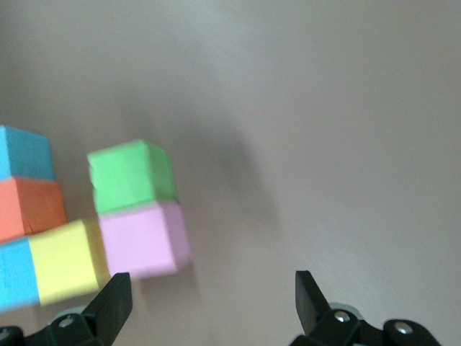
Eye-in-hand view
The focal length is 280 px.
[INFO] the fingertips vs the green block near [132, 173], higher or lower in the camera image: Lower
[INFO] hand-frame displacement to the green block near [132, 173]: Left: 8 centimeters, then up: 5 centimeters, then forward: 9 centimeters
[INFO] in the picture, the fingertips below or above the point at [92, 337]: Above
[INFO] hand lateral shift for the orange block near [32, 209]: Left: 20 centimeters
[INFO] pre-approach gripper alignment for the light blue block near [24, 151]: Left: 22 centimeters, then up: 7 centimeters
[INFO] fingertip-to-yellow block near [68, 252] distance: 17 centimeters
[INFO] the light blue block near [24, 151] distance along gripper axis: 15 centimeters
